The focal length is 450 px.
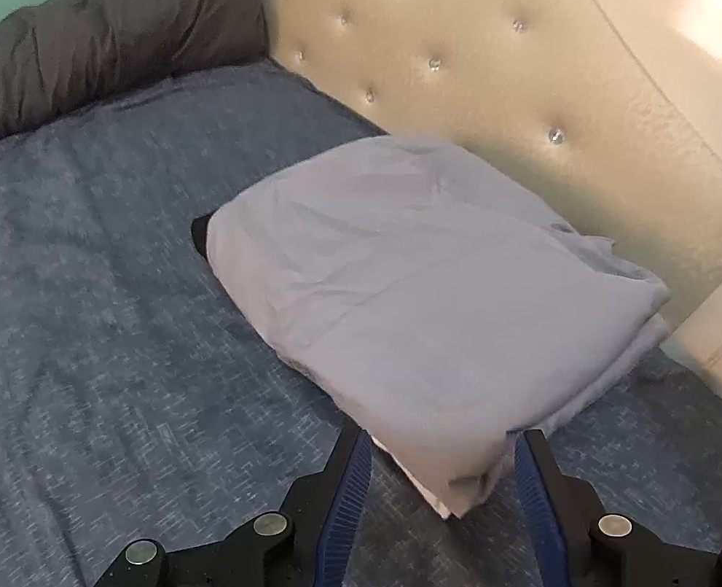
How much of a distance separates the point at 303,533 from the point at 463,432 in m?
0.132

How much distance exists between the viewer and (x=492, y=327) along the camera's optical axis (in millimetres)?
240

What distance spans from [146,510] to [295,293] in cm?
20.2

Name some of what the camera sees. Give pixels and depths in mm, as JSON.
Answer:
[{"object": "folded garment", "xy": [431, 288], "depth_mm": 275}]

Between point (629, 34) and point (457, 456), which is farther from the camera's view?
point (629, 34)

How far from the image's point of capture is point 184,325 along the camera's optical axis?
1.319 ft

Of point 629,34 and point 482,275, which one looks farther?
point 629,34

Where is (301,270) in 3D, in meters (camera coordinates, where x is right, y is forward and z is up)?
(-0.041, 0.311, 0.016)

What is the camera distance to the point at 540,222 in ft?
1.097

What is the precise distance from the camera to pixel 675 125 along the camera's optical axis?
1.110 feet

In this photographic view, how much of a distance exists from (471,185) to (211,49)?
22.44 inches

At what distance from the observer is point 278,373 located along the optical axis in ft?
1.236

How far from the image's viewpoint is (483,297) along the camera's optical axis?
262 millimetres

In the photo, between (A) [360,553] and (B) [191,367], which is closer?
(A) [360,553]

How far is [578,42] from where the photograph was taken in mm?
378

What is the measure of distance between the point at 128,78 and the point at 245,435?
2.061 ft

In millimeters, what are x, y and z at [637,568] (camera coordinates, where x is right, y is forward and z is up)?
(42, 51, -43)

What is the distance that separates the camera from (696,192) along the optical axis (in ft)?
1.141
